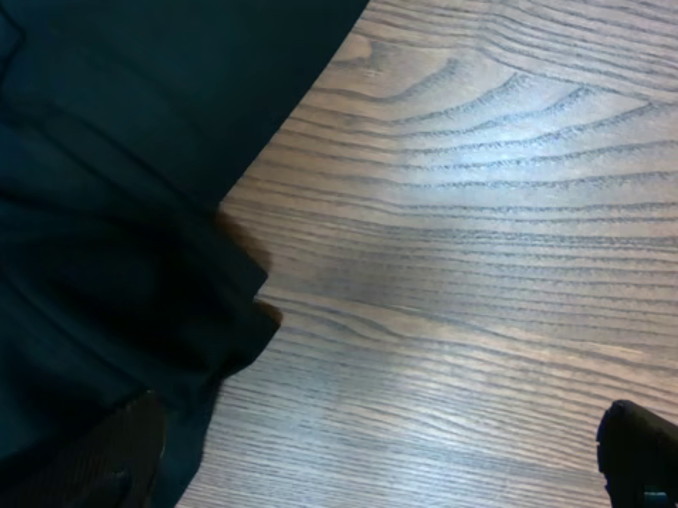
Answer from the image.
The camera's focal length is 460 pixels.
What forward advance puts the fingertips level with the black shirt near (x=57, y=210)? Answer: 10.8 centimeters.
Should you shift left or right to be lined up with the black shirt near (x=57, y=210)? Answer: Left.
